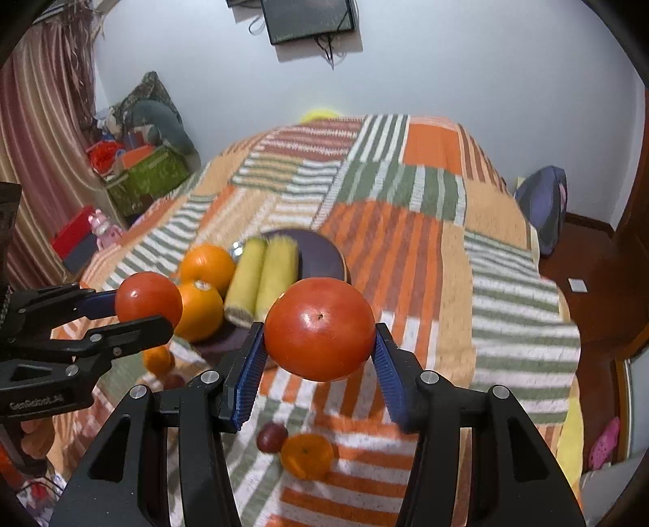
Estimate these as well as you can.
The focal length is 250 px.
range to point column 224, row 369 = 8.3 centimetres
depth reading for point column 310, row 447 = 13.6 centimetres
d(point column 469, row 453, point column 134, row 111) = 191.9 centimetres
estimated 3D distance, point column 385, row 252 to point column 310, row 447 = 22.5 centimetres
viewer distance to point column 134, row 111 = 101.9 centimetres
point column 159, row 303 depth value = 12.7 centimetres
